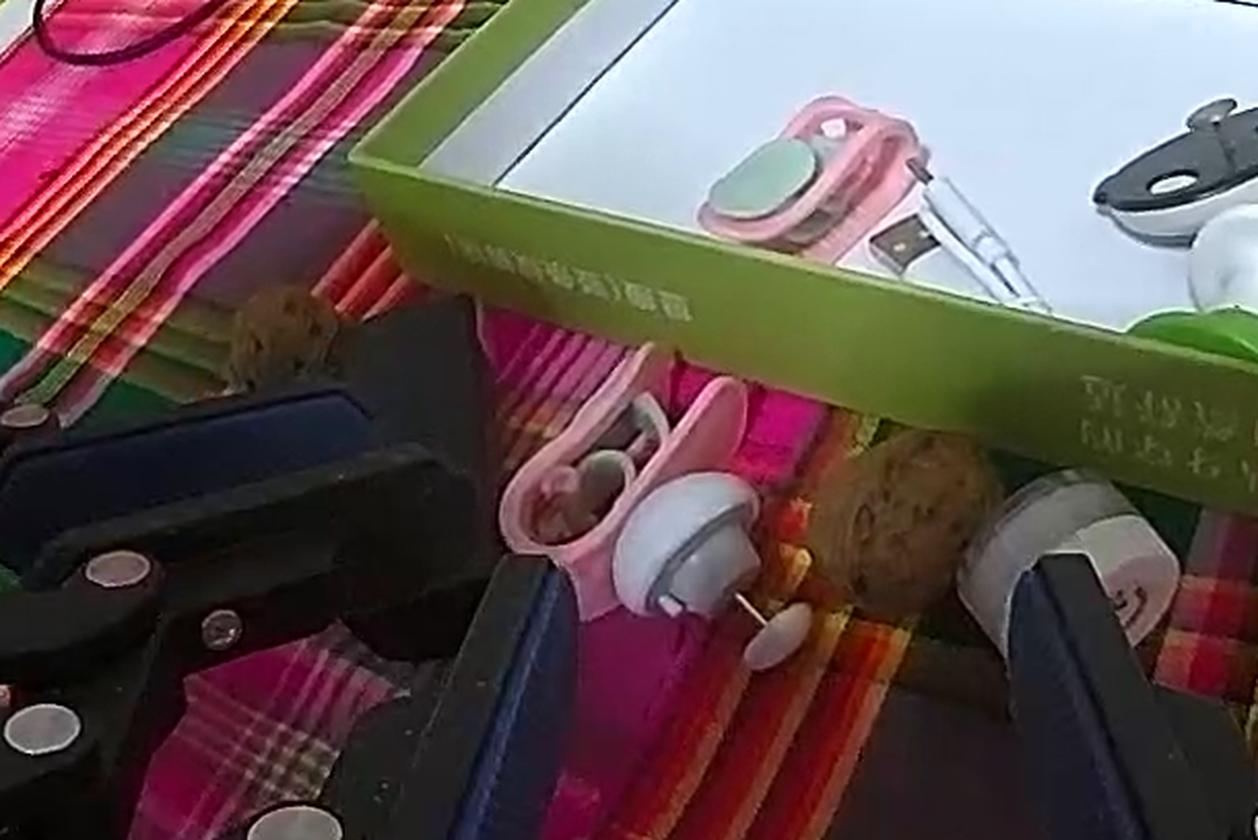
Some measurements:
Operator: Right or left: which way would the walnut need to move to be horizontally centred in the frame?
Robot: Left
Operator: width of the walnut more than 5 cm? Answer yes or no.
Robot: No
